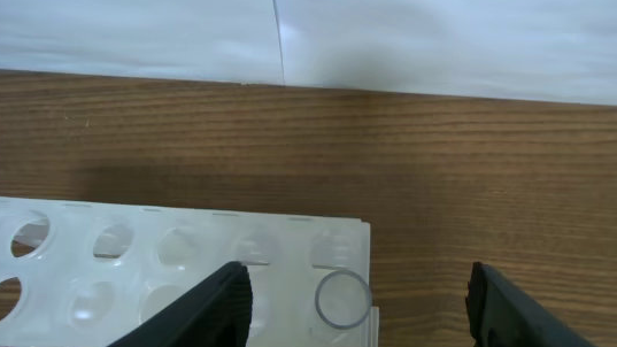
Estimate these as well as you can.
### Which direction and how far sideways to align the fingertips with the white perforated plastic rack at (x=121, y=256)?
Left: 9.7 centimeters

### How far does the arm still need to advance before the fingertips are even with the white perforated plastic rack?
3.1 centimeters

